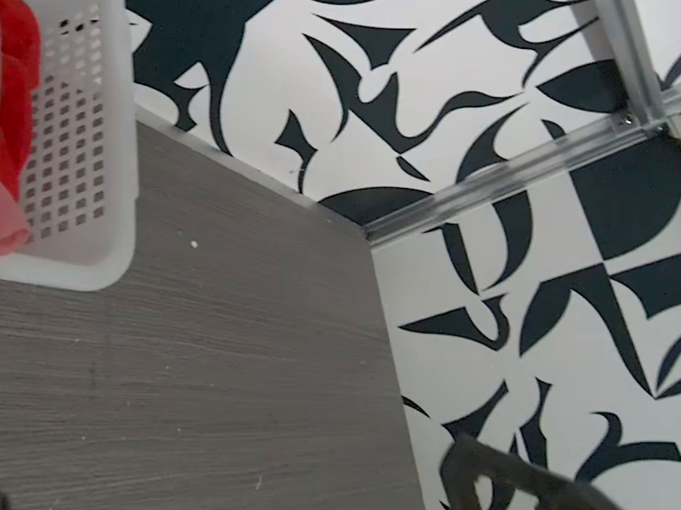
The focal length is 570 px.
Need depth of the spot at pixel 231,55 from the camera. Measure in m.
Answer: Approximately 0.546 m.
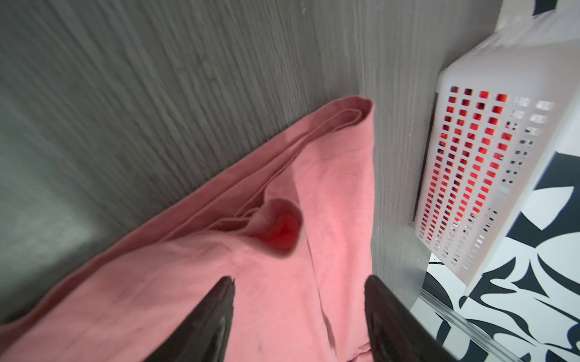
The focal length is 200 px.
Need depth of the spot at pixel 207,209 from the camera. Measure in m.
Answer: Approximately 0.102 m.
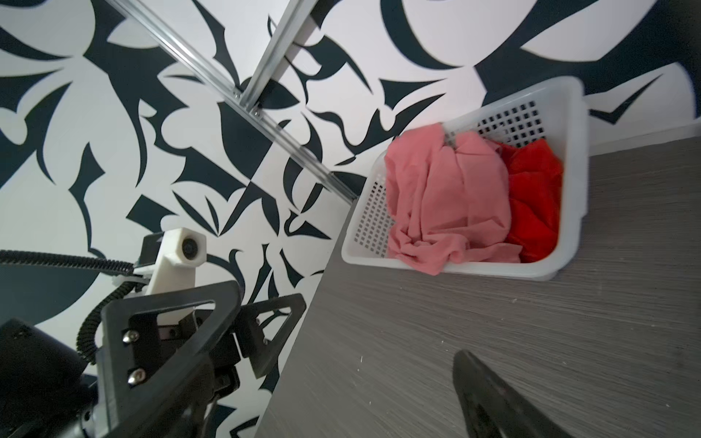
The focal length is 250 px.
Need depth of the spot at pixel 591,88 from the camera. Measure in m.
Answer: Approximately 0.314 m.
